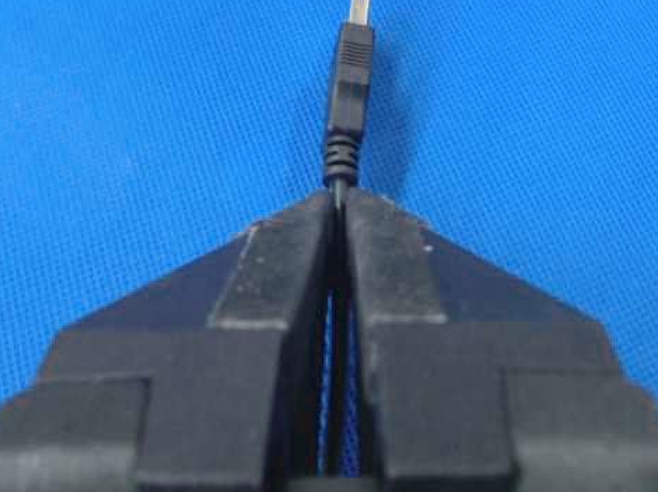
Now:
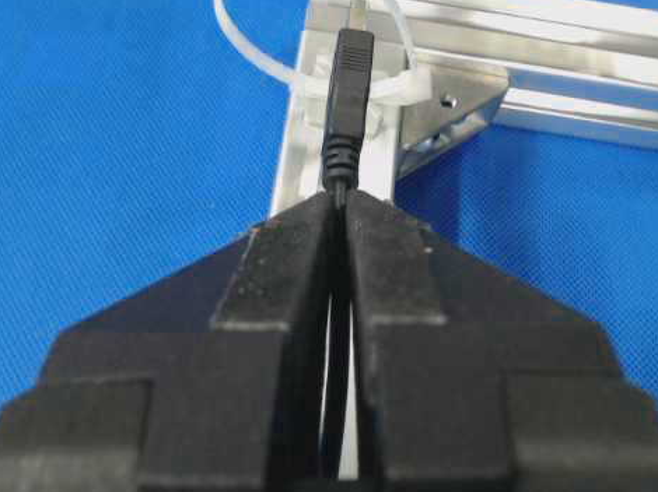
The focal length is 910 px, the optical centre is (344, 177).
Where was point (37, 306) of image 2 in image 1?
out of view
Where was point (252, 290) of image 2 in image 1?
on the gripper
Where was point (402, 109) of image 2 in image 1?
out of view
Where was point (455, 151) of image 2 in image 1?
out of view
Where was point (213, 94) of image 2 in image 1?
out of view
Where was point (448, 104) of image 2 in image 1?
out of view
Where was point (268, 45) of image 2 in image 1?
out of view
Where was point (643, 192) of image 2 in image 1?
out of view
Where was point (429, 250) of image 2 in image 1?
on the gripper
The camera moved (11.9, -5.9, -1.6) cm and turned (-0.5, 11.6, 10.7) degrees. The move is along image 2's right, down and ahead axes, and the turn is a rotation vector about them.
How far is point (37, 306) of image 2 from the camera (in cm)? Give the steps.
Match in image 1: out of view, so can't triangulate
Estimated depth ≈ 22.5 cm
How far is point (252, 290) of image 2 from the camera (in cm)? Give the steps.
Match in image 1: it moves with the camera, so can't triangulate
Estimated depth ≈ 10.5 cm
